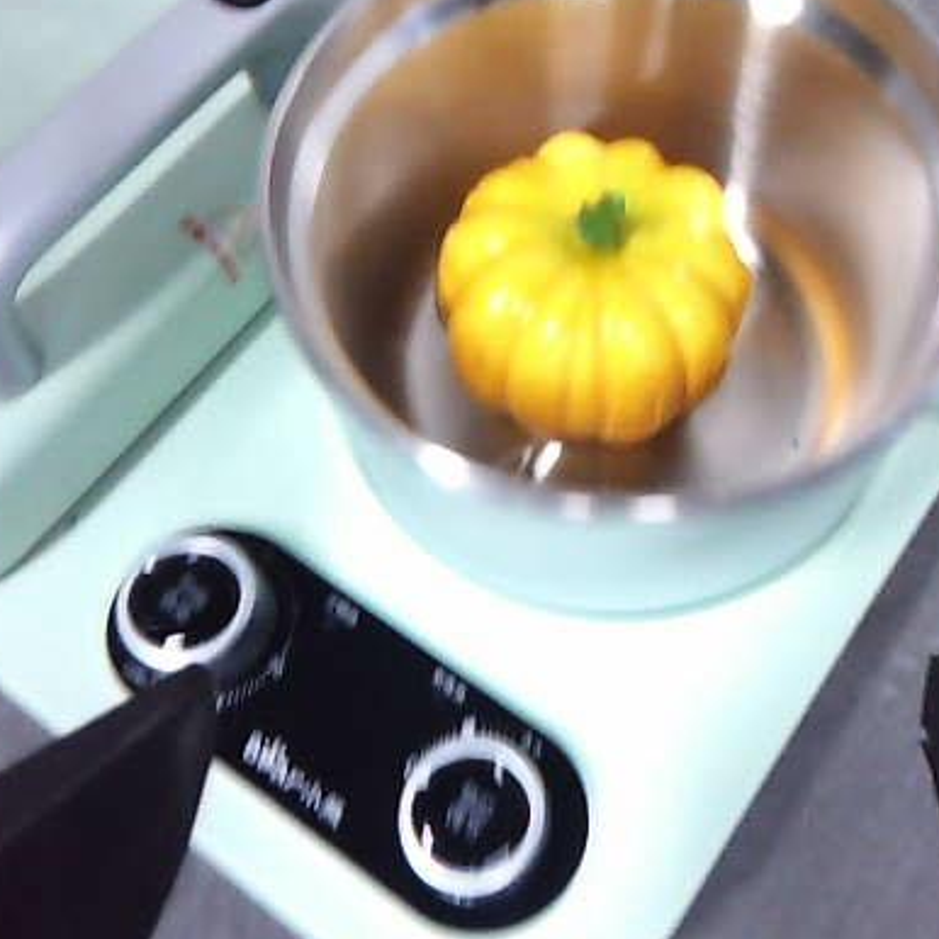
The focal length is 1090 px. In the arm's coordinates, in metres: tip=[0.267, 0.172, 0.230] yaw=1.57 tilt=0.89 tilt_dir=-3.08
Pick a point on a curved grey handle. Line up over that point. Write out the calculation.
Curved grey handle: pixel (86, 169)
Where the gripper would land: (607, 883)
Offset right in the picture ≈ -0.116 m
Offset up in the picture ≈ 0.141 m
Picture right, in the arm's axes = (cos(yaw), sin(yaw)) = (cos(1.57), sin(1.57)) = (0.001, 1.000)
Picture up, in the arm's axes = (-sin(yaw), cos(yaw)) = (-1.000, 0.001)
Move = offset right × picture right + offset up × picture up = -0.116 × (0.001, 1.000) + 0.141 × (-1.000, 0.001) = (-0.141, -0.116) m
Goal = tip + move = (0.267, 0.172) + (-0.141, -0.116) = (0.126, 0.056) m
Distance to move = √((-0.141)² + (-0.116)²) = 0.183 m
Lined up before the move (within 0.02 m)? 0.183 ≥ 0.02, so no
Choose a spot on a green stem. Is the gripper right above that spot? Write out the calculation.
Green stem: pixel (604, 222)
Where the gripper would land: (607, 883)
Offset right in the picture ≈ 0.002 m
Offset up in the picture ≈ 0.138 m
Picture right, in the arm's axes = (cos(yaw), sin(yaw)) = (cos(1.57), sin(1.57)) = (0.001, 1.000)
Picture up, in the arm's axes = (-sin(yaw), cos(yaw)) = (-1.000, 0.001)
Move = offset right × picture right + offset up × picture up = 0.002 × (0.001, 1.000) + 0.138 × (-1.000, 0.001) = (-0.138, 0.002) m
Goal = tip + move = (0.267, 0.172) + (-0.138, 0.002) = (0.129, 0.174) m
Distance to move = √((-0.138)² + 0.002²) = 0.138 m
Lined up (within 0.02 m)? 0.138 ≥ 0.02, so no
